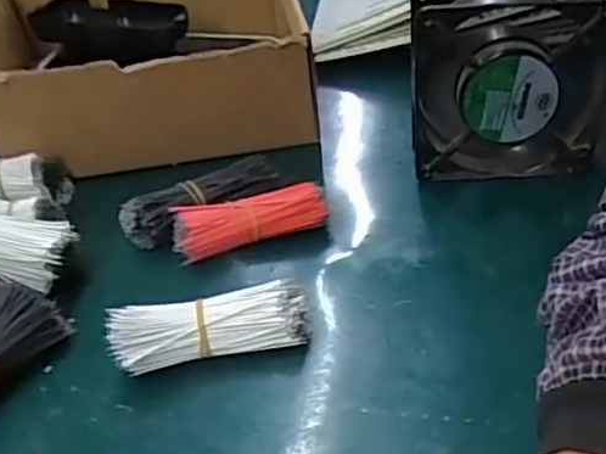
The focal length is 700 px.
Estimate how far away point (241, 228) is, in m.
0.419
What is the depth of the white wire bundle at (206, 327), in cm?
36.7
